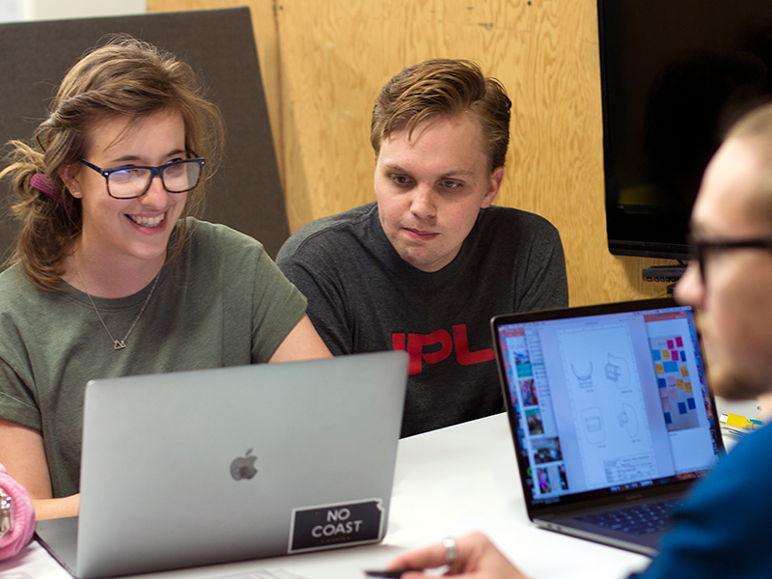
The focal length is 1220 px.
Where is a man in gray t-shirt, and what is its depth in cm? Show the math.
Position in the image: (430, 244)
Edge pixels: (416, 432), (442, 59)
Size in pixels = sqrt((442 - 416)**2 + (432 - 59)**2) = 374 px
Actual size ~ 50.7 cm
Depth = focal length * actual size / size in pixels = 1220 * 50.7 / 374 = 165.4 cm
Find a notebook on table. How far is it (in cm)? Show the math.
Position in the image: (607, 416)
Edge pixels: (586, 308), (636, 551)
Size in pixels = sqrt((636 - 586)**2 + (551 - 308)**2) = 248 px
Actual size ~ 25.2 cm
Depth = focal length * actual size / size in pixels = 1220 * 25.2 / 248 = 124.0 cm
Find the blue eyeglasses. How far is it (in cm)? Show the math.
Position in the image: (146, 176)
Edge pixels: (81, 162), (201, 173)
Size in pixels = sqrt((201 - 81)**2 + (173 - 162)**2) = 121 px
Actual size ~ 13.8 cm
Depth = focal length * actual size / size in pixels = 1220 * 13.8 / 121 = 139.1 cm
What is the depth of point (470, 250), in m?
1.726
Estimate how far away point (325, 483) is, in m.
1.121
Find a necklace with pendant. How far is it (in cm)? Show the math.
Position in the image: (136, 319)
Edge pixels: (75, 270), (136, 322)
Size in pixels = sqrt((136 - 75)**2 + (322 - 270)**2) = 80 px
Actual size ~ 9.4 cm
Depth = focal length * actual size / size in pixels = 1220 * 9.4 / 80 = 143.3 cm
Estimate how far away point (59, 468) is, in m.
1.415
